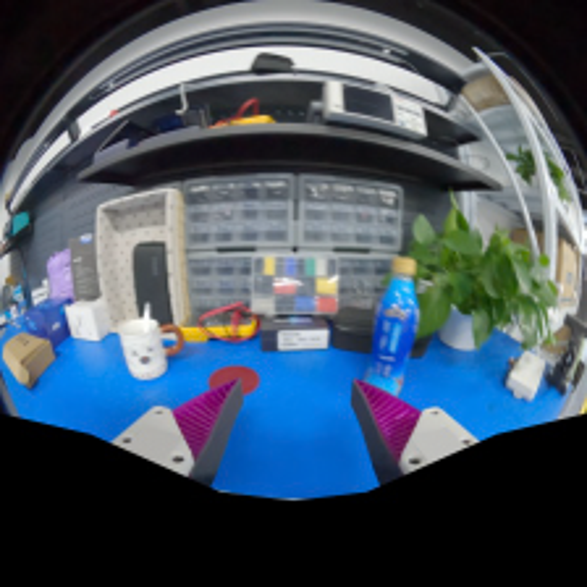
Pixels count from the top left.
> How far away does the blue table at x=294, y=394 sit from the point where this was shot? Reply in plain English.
In this image, the depth of the blue table at x=294, y=394 is roughly 31.7 cm.
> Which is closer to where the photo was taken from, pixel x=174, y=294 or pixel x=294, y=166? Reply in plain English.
Comparing pixel x=174, y=294 and pixel x=294, y=166, the smaller distance from the camera belongs to pixel x=174, y=294.
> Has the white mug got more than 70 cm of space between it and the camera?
No
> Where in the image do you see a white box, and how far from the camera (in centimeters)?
x=305, y=334, 44.3 cm
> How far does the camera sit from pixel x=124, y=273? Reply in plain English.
Measured from the camera, pixel x=124, y=273 is 49.8 cm away.
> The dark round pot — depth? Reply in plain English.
I'd need a view that shows the dark round pot, and this one doesn't.
